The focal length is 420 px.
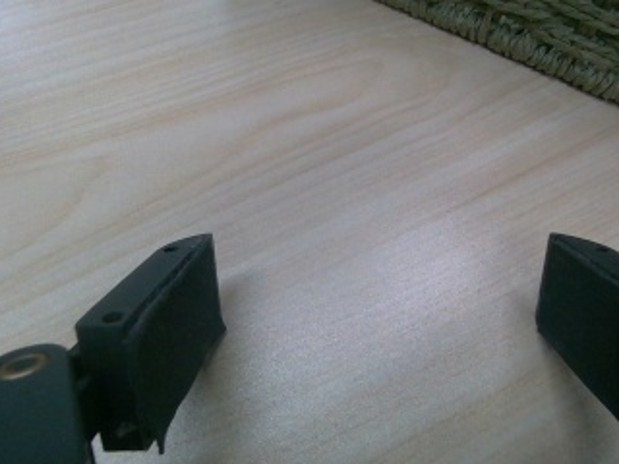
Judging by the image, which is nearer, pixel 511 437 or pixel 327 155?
pixel 511 437

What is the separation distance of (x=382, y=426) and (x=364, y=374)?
1.2 centimetres

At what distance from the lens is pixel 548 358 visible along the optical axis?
0.098 meters

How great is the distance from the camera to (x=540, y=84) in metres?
0.142

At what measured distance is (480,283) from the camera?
0.109 metres

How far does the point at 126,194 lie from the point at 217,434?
2.87 inches

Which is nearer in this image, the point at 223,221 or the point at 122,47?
the point at 223,221

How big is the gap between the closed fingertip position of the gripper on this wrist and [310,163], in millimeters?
37

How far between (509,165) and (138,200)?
113 mm

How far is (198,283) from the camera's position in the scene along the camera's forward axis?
0.271 ft

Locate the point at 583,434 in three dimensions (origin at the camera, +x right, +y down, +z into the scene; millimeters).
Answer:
(61, 45, 90)

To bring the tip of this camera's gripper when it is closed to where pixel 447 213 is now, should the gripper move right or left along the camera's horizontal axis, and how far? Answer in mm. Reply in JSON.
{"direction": "right", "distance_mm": 23}

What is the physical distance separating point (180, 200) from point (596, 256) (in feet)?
0.344

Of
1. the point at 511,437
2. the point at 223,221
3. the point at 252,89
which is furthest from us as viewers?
the point at 252,89

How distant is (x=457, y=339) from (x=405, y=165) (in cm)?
5.5

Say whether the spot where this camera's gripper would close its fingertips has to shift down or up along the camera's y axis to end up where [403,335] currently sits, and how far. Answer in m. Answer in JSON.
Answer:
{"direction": "down", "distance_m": 0.018}

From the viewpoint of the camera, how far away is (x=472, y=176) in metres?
0.126

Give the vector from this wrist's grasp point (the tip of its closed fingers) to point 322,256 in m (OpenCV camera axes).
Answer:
(-0.014, -0.001, 0.001)

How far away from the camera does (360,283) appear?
11.0cm

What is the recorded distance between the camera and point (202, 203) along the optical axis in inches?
4.90

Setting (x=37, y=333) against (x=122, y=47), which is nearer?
(x=37, y=333)

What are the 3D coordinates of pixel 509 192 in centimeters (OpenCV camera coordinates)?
(6.0, -1.2, 12.2)

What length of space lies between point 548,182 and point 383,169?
0.050m

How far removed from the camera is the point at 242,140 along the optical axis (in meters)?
0.135

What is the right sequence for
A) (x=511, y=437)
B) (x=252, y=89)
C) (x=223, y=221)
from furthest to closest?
(x=252, y=89), (x=223, y=221), (x=511, y=437)

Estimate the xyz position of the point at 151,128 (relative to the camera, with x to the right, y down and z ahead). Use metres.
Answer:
(-0.051, -0.034, 0.139)

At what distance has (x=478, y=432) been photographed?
9.2 centimetres
